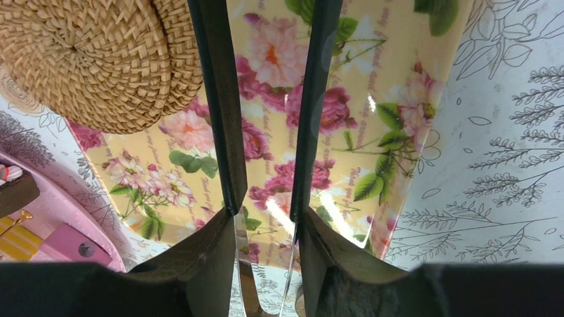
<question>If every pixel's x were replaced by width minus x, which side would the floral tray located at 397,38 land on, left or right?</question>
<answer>left</answer>
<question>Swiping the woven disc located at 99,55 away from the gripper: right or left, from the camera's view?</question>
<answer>left</answer>
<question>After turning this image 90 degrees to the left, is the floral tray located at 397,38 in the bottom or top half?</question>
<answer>top</answer>
